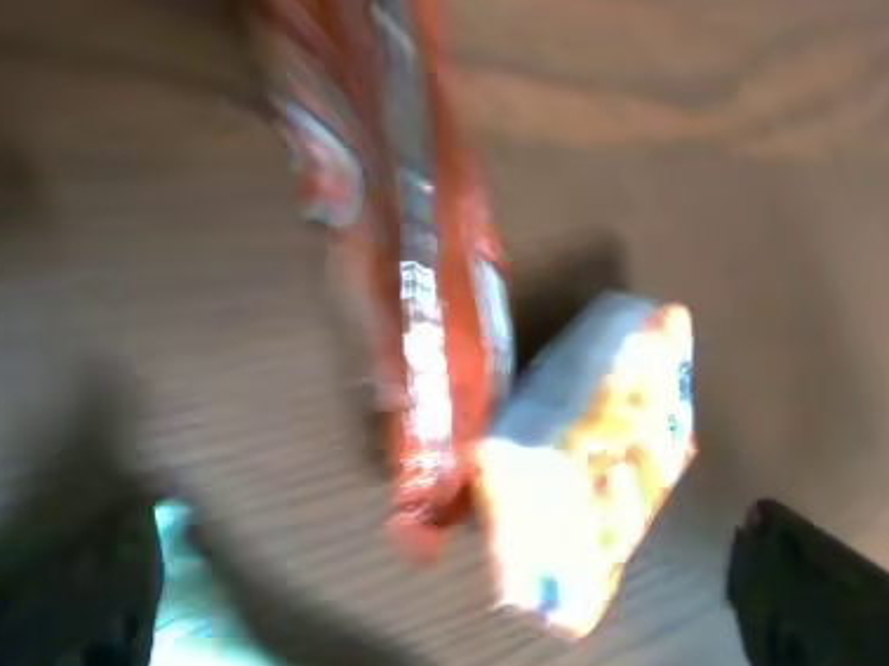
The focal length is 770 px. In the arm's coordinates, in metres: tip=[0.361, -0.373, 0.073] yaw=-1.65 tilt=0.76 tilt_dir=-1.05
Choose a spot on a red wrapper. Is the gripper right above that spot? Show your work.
Red wrapper: pixel (391, 201)
Where the gripper would land: (207, 421)
Offset right in the image ≈ 0.028 m
Offset up in the image ≈ 0.044 m
Image right, in the arm's axes = (cos(yaw), sin(yaw)) = (cos(-1.65), sin(-1.65)) = (-0.079, -0.997)
Image up, in the arm's axes = (-sin(yaw), cos(yaw)) = (0.997, -0.079)
Move = offset right * image right + offset up * image up = 0.028 * (-0.079, -0.997) + 0.044 * (0.997, -0.079) = (0.042, -0.031) m
Goal = tip + move = (0.361, -0.373) + (0.042, -0.031) = (0.403, -0.404) m
Distance to move = sqrt(0.042^2 + (-0.031)^2) = 0.052 m
Lined up (within 0.02 m)? 0.052 >= 0.02, so no
